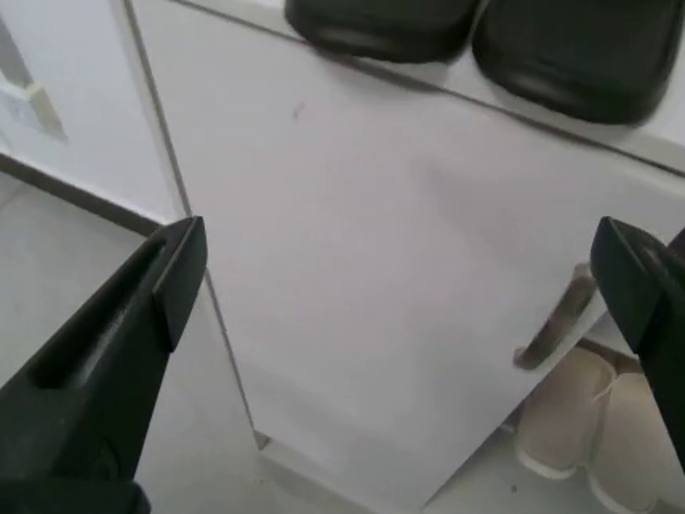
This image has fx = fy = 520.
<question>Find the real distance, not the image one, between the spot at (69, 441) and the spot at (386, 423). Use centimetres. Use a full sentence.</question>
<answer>As the crow flies, the spot at (69, 441) to the spot at (386, 423) is 47.9 cm.</answer>
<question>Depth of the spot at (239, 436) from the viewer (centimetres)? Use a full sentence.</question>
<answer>The camera is separated from the spot at (239, 436) by 95.1 cm.</answer>
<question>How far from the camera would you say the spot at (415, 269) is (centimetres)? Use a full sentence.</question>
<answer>The spot at (415, 269) is at a depth of 31.4 cm.</answer>
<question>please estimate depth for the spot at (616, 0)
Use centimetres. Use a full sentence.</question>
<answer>The spot at (616, 0) sits 22.1 cm from the camera.</answer>
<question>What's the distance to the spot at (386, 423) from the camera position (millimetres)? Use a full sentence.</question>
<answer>The range from the camera to the spot at (386, 423) is 522 mm.</answer>
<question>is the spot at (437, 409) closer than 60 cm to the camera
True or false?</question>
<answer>True</answer>
